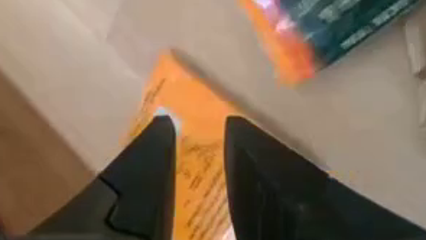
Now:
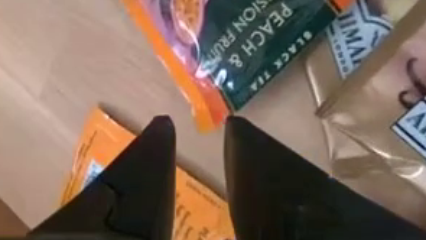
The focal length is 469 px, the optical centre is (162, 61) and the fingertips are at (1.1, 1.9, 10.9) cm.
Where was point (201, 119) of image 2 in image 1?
[281, 73]
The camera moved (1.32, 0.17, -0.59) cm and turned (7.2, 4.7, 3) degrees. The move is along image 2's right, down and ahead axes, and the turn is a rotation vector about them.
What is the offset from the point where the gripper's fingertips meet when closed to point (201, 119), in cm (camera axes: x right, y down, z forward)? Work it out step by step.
Match in image 1: (281, 73)
Lens distortion: small
Without the rotation = (281, 73) rotated by (-7.2, -4.7, -3) degrees = (244, 127)
Disparity in x = 244 − 201 = 43 px
Pixels from centre = 244 − 162 = 82 px
Depth = (focal length × move right − pixels from centre × move ahead) ÷ disparity = (469 × 1.32 − 82 × (-0.59)) ÷ 43 = (619.08 − (-48.38)) ÷ 43 = 667.46 ÷ 43 = 15.5 cm
Right of the camera = (x − centre x) × depth ÷ focal length = (201 − 162) × 15.5 ÷ 469 = 1.3 cm
Down from the camera = (y − centre y) × depth ÷ focal length = (119 − 61) × 15.5 ÷ 469 = 1.9 cm
Offset = (right, down, depth) − fingertips = (1.3, 1.9, 15.5) − (1.1, 1.9, 10.9) = (0.2, 0.0, 4.6) cm
If I closed now, would that point be between the fingertips? no
